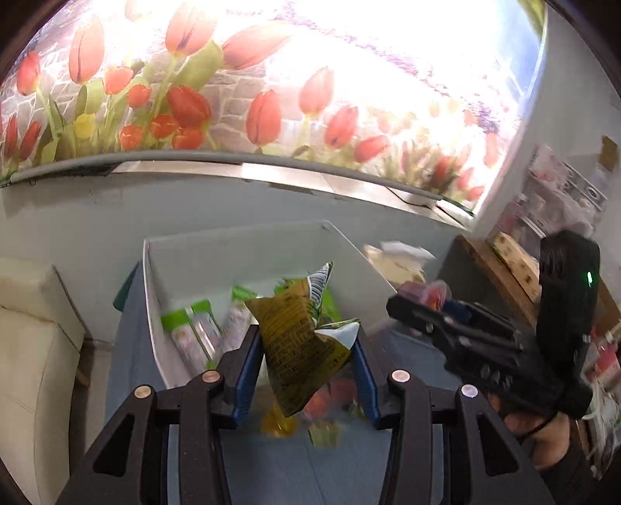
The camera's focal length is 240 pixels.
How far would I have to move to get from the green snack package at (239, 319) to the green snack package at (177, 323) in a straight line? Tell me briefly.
Just about 3.5 inches.
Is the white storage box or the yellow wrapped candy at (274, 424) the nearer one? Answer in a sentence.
The yellow wrapped candy is closest.
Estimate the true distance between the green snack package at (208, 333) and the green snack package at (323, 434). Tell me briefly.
Approximately 7.8 inches.
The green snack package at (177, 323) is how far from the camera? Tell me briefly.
About 11.4 inches.
